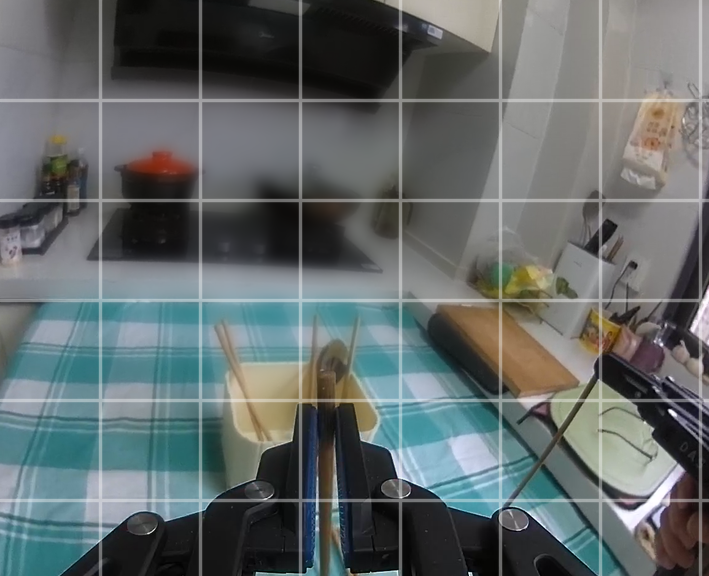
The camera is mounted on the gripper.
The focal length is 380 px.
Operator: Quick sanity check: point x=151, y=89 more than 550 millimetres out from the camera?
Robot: yep
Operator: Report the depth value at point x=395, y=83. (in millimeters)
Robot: Maybe 1253 millimetres.
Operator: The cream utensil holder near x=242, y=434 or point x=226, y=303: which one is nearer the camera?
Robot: It looks like the cream utensil holder near x=242, y=434 is nearer.
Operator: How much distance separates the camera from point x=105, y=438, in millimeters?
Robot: About 383 millimetres.
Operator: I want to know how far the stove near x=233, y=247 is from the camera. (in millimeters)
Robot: About 912 millimetres from the camera.
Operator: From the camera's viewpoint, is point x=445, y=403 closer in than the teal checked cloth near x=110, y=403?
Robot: nope
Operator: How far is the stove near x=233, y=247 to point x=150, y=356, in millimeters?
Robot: The distance is about 418 millimetres.
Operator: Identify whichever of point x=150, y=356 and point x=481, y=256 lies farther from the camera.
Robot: My answer is point x=481, y=256.
